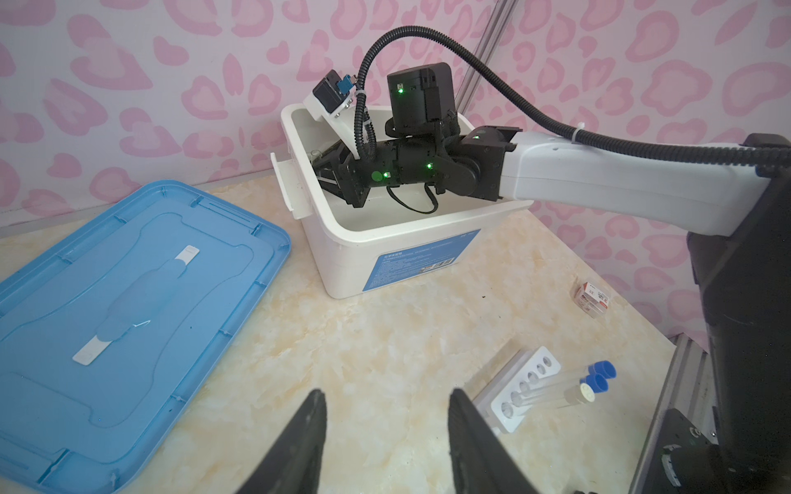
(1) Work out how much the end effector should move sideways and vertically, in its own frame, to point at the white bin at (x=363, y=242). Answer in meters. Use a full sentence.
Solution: To center the white bin at (x=363, y=242) on the tool axis, the gripper moves 0.018 m to the left and 0.034 m down.
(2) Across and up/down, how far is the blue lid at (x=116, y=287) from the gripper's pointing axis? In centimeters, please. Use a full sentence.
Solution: The in-plane displacement from the gripper axis to the blue lid at (x=116, y=287) amounts to 33.1 cm to the left and 11.0 cm down.
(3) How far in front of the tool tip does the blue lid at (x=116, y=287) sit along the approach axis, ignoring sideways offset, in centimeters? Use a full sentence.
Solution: The forward distance from the fingertips along the approach axis to the blue lid at (x=116, y=287) is 23.0 cm.
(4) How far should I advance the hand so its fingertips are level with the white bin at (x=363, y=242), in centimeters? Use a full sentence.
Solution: In the pointing direction, the distance still to close between the jaws and the white bin at (x=363, y=242) is 18.9 cm.
